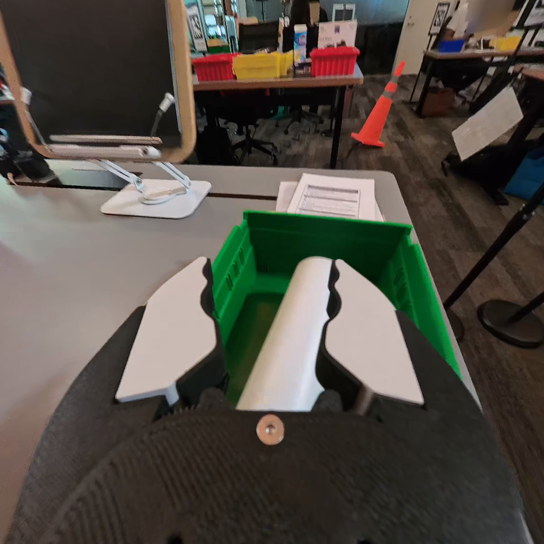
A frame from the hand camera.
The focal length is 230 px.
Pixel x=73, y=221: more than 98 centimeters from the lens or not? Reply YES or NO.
NO
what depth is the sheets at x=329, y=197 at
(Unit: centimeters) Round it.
approx. 52 centimeters
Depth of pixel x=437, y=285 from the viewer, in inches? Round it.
approx. 49 inches
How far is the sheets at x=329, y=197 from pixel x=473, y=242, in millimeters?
approx. 1486 millimeters
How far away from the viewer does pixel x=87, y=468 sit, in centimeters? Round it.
approx. 5 centimeters
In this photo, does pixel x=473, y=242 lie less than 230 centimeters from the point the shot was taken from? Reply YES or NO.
YES
